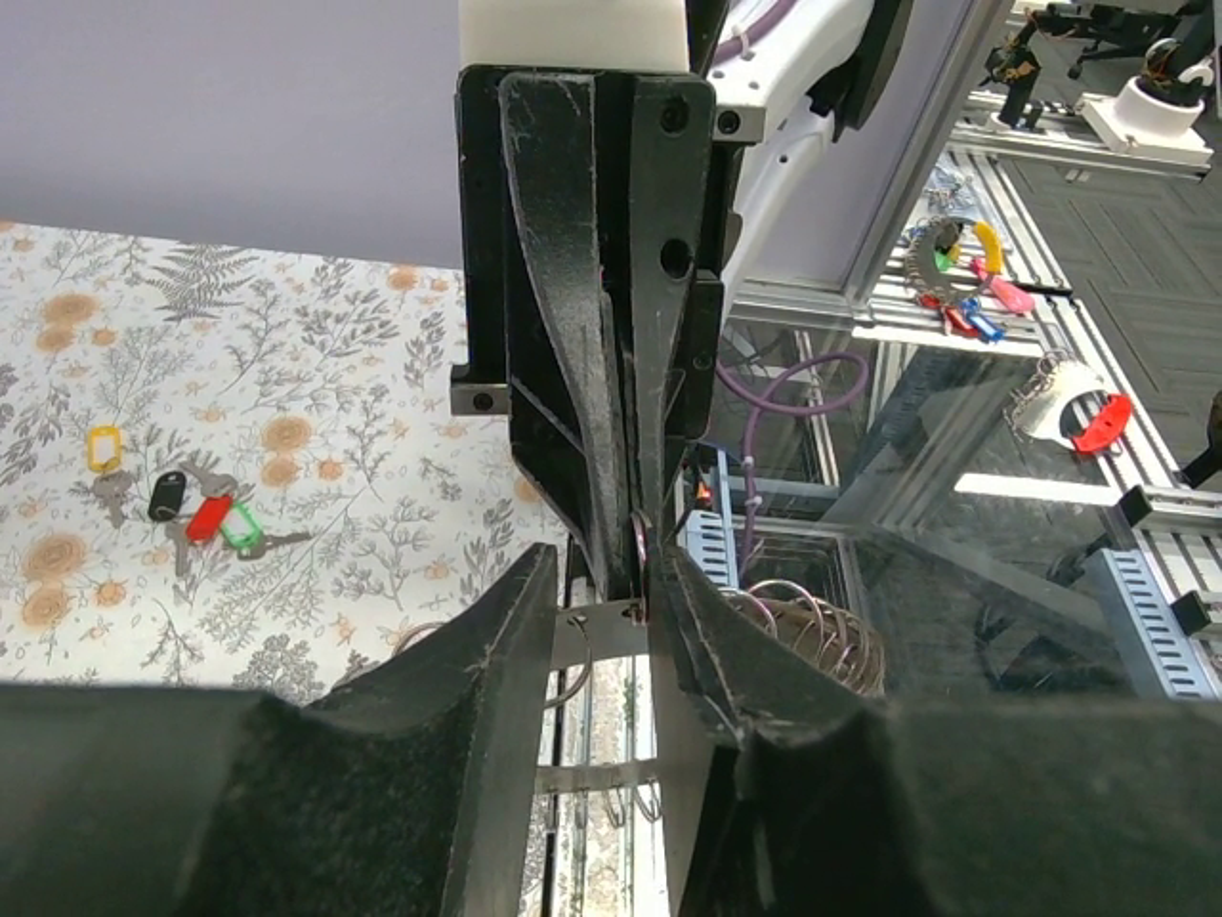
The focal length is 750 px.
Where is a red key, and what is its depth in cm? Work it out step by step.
Pixel: (205, 524)
Endpoints: (196, 541), (218, 497)
Size in pixels = sqrt((218 - 196)**2 + (541 - 497)**2) = 49 px
True size ~ 3.7 cm
Depth = focal length * true size / size in pixels = 750 * 3.7 / 49 = 56.6 cm
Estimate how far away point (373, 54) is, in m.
0.664
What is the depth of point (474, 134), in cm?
17.8
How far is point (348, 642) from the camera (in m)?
0.514
